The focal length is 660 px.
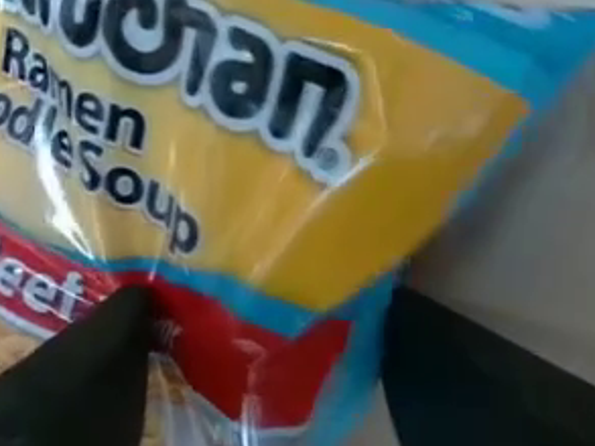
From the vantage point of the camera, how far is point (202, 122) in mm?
84

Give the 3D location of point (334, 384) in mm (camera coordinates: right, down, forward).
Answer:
(5, 22, 92)

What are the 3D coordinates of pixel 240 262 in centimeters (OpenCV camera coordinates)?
(-0.8, 0.5, 8.5)

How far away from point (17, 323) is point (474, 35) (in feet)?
0.273

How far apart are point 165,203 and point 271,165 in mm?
18

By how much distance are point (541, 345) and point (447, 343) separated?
2.2cm

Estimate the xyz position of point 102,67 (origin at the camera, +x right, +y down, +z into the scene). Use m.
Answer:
(-0.028, -0.022, 0.089)

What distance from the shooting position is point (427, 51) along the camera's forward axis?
7.2 cm

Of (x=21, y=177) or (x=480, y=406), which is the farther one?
(x=21, y=177)

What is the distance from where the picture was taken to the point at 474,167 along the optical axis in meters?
0.075

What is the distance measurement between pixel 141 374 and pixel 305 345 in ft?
0.078

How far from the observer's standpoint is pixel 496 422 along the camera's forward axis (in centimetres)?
7.4

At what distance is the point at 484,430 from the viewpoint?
2.99 inches

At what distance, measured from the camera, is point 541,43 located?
7.4 cm

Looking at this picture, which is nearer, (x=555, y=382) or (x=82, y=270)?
(x=555, y=382)

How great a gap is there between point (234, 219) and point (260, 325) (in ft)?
0.046

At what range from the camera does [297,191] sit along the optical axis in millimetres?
80

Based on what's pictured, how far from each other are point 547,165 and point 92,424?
0.223 ft

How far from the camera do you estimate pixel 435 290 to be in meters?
0.106

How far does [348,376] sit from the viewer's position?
0.095 meters
